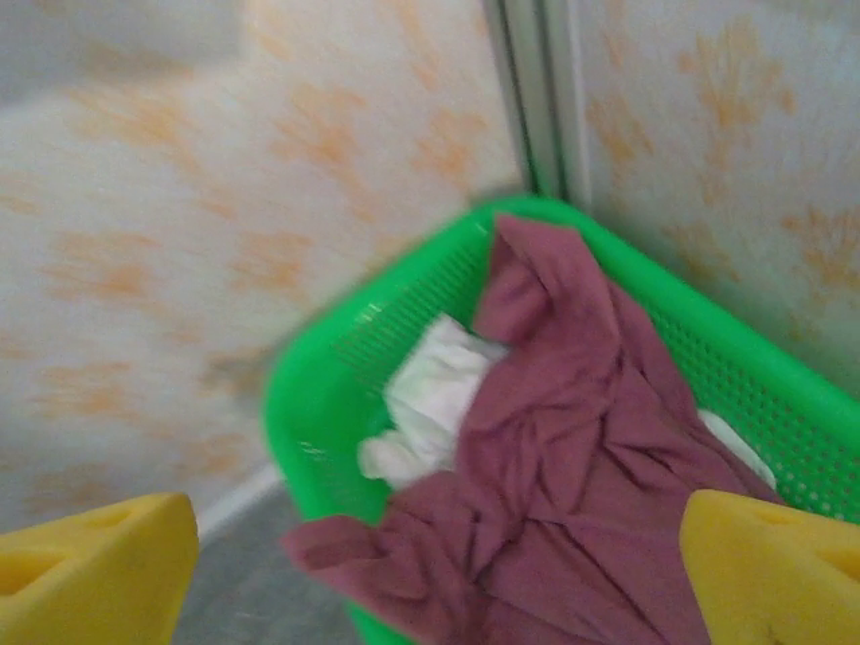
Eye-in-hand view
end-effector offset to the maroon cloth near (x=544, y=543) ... right: 6.3 centimeters, down: 17.7 centimeters and forward: 14.6 centimeters
